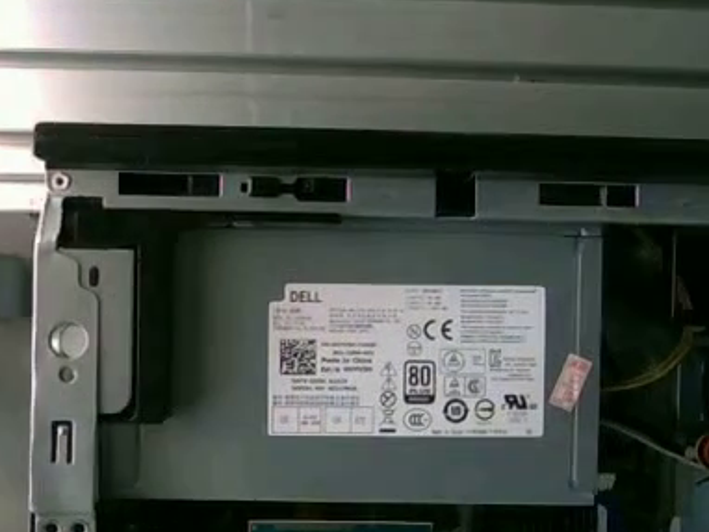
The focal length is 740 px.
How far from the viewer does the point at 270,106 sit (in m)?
0.36

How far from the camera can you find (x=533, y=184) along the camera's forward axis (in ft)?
0.66

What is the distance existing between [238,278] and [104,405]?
1.94 inches

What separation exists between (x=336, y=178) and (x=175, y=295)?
0.179 ft

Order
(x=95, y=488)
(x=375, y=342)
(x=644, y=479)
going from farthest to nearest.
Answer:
(x=644, y=479) > (x=375, y=342) > (x=95, y=488)

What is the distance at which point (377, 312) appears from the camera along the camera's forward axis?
20.6 cm

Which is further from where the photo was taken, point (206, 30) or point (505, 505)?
point (206, 30)

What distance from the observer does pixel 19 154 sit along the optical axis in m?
0.35

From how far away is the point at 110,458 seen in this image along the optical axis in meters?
0.20

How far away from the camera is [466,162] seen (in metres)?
0.20

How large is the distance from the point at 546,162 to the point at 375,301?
5.9 cm

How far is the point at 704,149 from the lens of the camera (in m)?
0.21

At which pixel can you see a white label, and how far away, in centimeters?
(372, 364), 20.6 centimeters

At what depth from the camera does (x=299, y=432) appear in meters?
0.20

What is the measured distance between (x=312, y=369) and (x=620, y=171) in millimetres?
99

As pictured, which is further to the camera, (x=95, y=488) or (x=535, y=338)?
(x=535, y=338)

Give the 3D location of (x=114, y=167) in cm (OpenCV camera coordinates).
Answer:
(-6.3, -2.6, 19.1)

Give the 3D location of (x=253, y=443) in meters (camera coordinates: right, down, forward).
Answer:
(-0.028, 0.050, 0.202)
